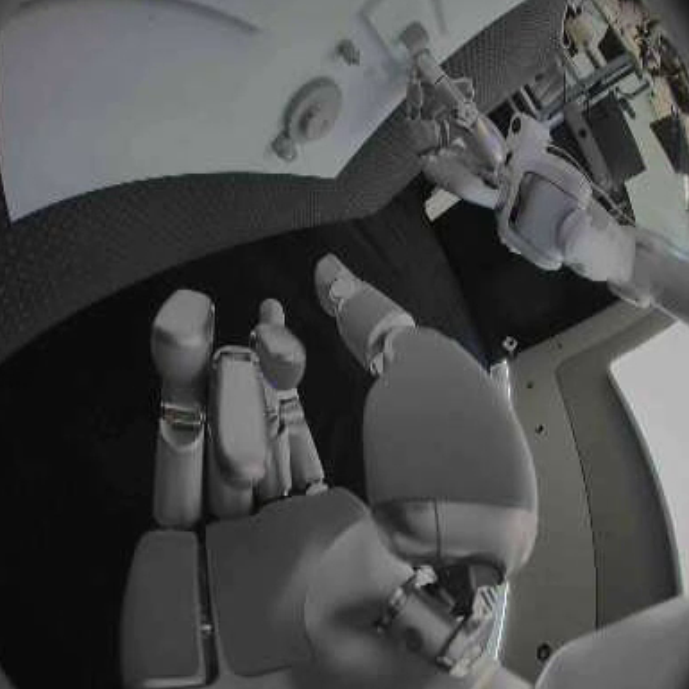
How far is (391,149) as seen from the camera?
39.8 cm

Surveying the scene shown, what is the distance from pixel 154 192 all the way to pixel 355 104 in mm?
220

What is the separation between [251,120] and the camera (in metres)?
0.159

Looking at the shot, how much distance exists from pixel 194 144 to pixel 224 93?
4.0cm

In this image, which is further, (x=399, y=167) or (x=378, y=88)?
(x=399, y=167)

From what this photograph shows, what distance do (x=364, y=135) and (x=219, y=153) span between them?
0.712 feet

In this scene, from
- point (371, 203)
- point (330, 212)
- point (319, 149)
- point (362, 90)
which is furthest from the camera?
point (371, 203)

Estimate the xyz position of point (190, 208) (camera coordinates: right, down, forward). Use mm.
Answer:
(-152, -111, 196)

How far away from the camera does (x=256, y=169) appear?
0.718ft

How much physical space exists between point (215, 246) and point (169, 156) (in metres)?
0.168

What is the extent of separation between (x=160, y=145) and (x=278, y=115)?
4.12 inches

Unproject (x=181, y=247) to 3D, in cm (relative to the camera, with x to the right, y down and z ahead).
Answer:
(-19.0, -9.3, 23.5)

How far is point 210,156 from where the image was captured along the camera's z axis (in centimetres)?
16.0

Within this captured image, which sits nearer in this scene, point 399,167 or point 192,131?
point 192,131

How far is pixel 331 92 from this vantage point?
0.171 metres

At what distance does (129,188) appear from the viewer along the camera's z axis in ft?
0.396

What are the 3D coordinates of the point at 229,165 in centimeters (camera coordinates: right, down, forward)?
(-10.5, -13.6, 18.6)

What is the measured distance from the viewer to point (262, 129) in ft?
0.576

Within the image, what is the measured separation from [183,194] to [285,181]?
14.4 centimetres

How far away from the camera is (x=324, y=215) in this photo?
0.496 metres

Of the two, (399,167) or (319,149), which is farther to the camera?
(399,167)

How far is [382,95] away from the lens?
233 millimetres

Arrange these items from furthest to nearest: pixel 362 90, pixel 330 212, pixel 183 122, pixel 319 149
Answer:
pixel 330 212 → pixel 319 149 → pixel 362 90 → pixel 183 122
